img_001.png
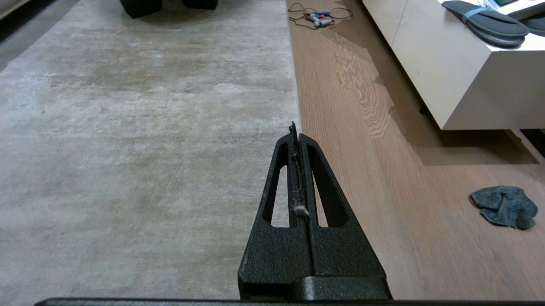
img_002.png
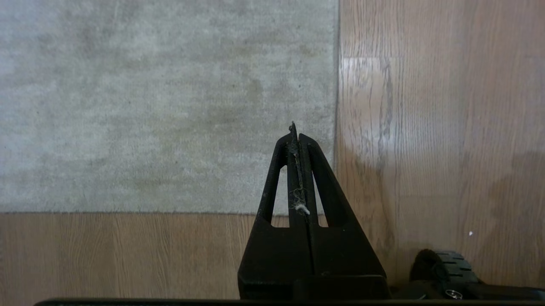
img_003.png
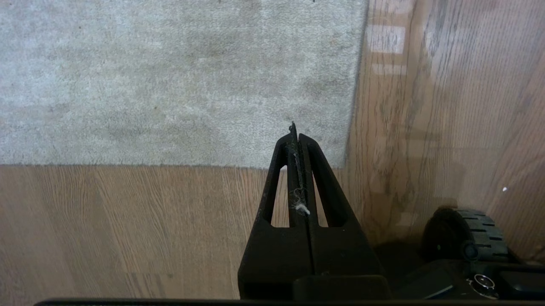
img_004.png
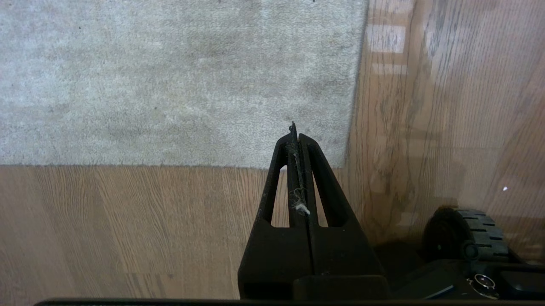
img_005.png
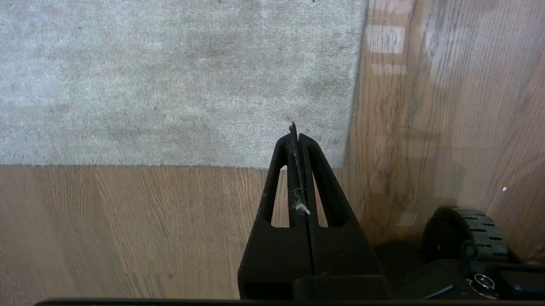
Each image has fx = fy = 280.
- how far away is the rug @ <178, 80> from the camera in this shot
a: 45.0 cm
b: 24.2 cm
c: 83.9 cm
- a
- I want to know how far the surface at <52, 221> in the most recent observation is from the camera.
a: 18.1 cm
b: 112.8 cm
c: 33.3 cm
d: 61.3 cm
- d
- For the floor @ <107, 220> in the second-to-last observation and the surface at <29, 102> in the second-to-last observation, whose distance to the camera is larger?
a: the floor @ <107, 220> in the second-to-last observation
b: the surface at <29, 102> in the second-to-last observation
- a
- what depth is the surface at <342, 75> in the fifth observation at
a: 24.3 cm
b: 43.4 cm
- b
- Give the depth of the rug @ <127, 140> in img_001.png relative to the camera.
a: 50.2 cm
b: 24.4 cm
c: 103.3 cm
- c
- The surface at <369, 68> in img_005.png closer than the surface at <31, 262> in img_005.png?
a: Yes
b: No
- a
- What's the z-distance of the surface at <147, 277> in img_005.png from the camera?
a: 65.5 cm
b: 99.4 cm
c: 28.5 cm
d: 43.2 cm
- a
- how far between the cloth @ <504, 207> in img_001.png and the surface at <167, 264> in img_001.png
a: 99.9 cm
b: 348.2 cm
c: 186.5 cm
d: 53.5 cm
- a
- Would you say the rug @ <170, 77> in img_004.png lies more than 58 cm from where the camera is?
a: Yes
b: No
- b
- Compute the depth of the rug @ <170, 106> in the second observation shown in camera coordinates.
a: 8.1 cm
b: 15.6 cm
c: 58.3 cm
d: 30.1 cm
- c
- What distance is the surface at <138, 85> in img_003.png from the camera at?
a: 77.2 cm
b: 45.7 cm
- b
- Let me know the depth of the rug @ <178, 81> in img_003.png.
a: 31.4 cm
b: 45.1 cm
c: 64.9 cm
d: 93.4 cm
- b
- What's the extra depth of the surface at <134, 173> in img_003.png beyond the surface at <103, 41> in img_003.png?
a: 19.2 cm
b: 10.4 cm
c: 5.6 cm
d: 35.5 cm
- b
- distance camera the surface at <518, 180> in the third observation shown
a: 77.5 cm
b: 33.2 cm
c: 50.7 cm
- c
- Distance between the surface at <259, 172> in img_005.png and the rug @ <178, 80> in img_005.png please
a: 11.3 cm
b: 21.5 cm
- b
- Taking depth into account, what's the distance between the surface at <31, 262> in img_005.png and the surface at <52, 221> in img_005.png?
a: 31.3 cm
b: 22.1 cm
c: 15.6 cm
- c
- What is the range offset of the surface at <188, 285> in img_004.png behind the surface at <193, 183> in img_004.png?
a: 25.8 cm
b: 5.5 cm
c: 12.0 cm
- c
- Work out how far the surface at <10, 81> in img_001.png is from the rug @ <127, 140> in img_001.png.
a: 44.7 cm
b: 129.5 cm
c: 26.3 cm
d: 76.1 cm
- d
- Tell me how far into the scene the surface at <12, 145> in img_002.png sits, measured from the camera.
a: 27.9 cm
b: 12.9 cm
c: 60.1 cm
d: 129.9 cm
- c
